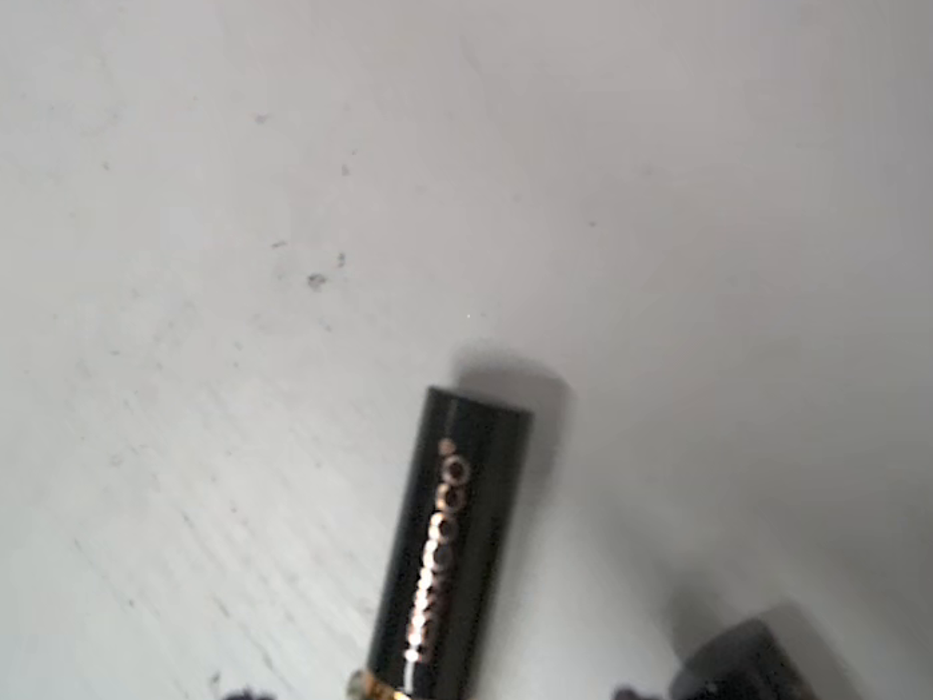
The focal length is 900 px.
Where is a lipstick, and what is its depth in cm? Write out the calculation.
Location: (421, 669)
Edge pixels: (373, 638), (476, 665)
Apparent size = √((476 - 373)² + (665 - 638)²) = 106 px
Actual size ≈ 1.8 cm
Distance = focal length · actual size / apparent size = 900 · 1.8 / 106 = 15.3 cm
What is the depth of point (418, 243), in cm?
17.8
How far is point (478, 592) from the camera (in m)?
0.154
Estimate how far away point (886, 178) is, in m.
0.161
